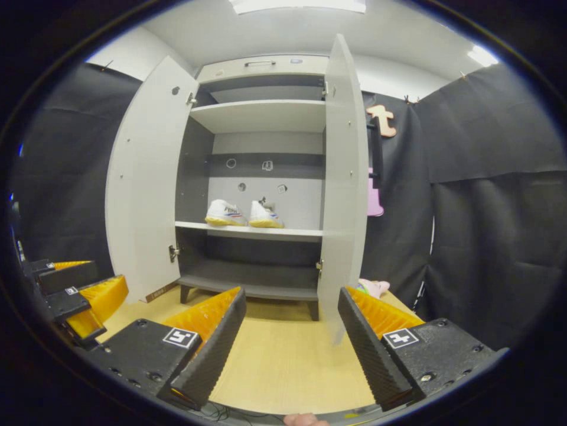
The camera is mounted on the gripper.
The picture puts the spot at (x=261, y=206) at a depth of 526mm.
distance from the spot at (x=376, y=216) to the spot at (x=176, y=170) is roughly 996mm
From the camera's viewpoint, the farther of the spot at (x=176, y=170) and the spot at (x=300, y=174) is the spot at (x=300, y=174).
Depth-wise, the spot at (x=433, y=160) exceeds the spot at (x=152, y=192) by 448mm.
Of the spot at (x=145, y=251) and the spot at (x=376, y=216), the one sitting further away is the spot at (x=376, y=216).
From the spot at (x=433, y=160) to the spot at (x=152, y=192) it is 1407mm.
